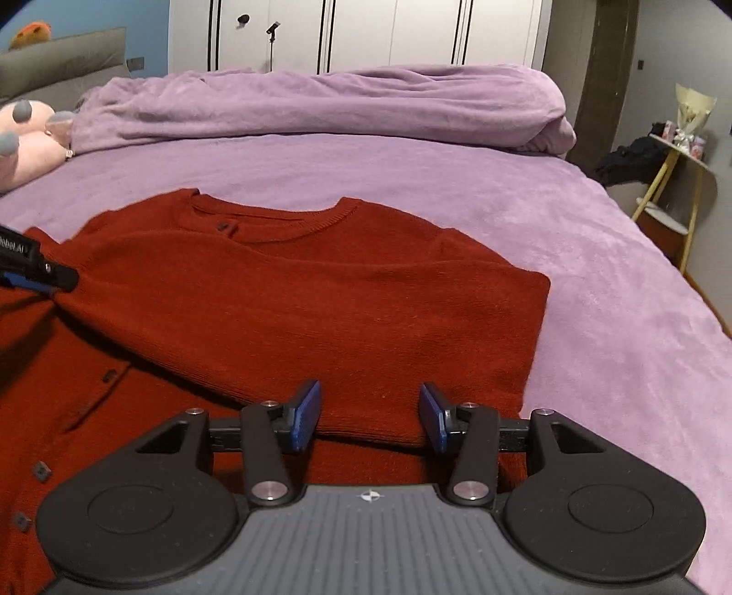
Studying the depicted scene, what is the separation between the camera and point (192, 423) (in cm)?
7.8

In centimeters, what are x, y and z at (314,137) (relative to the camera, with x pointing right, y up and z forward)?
(-11.0, 33.8, 60.0)

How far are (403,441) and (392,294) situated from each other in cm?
10.5

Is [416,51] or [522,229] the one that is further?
[416,51]

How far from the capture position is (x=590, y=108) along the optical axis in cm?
247.7

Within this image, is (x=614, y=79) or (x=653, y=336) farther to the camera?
(x=614, y=79)

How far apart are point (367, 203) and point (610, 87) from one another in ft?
11.41

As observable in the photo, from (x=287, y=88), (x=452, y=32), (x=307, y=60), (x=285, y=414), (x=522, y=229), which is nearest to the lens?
(x=285, y=414)

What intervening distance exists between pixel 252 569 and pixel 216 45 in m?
2.65

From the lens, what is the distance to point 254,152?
0.52m

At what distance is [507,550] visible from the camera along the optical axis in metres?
0.04

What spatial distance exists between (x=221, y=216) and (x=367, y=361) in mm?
230

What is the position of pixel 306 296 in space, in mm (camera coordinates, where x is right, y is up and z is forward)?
(-41, 9, 216)

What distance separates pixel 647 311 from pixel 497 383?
0.731ft

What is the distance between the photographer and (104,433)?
12.1 centimetres

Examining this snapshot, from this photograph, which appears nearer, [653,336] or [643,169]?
[653,336]

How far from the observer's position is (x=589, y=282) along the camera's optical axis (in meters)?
0.28

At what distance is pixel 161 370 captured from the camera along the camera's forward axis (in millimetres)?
158

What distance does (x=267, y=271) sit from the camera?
23.0 cm

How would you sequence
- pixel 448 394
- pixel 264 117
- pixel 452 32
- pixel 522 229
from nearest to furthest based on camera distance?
pixel 448 394 < pixel 522 229 < pixel 264 117 < pixel 452 32

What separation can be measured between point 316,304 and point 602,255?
32.0cm

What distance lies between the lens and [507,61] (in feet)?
4.97

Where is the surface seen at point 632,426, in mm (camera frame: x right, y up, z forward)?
(155, -68, 150)
